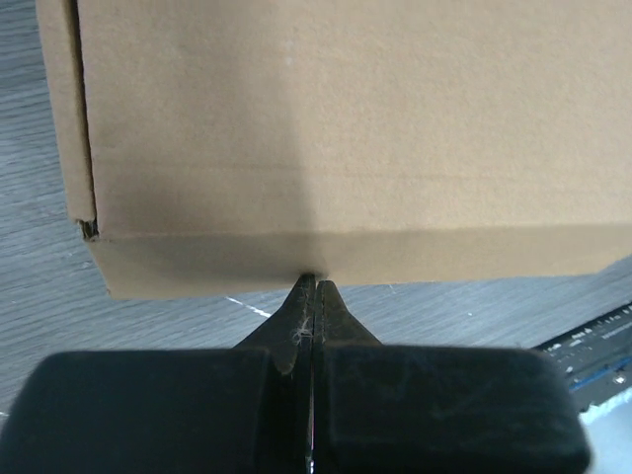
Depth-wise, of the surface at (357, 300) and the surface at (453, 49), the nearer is the surface at (453, 49).
